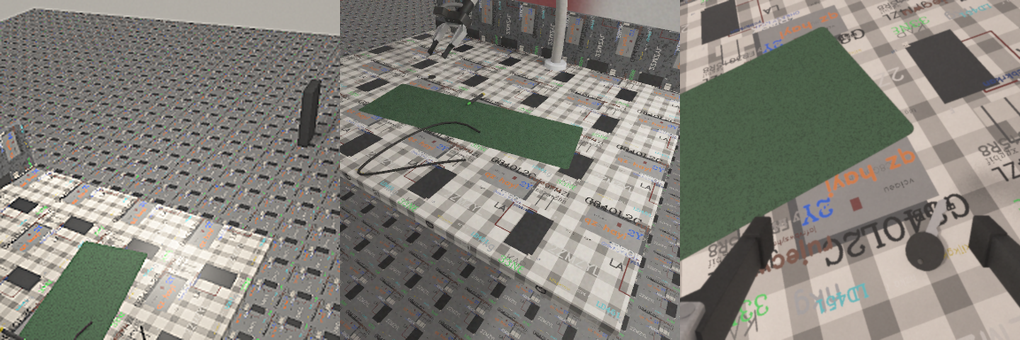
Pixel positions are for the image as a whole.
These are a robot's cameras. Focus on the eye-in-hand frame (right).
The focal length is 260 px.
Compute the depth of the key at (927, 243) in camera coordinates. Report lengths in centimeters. 19.2
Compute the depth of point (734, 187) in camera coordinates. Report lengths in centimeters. 24.7
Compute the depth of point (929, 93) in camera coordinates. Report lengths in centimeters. 26.3
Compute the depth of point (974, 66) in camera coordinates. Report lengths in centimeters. 27.0
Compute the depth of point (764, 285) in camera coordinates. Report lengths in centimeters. 20.0
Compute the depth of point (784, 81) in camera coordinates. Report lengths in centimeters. 30.8
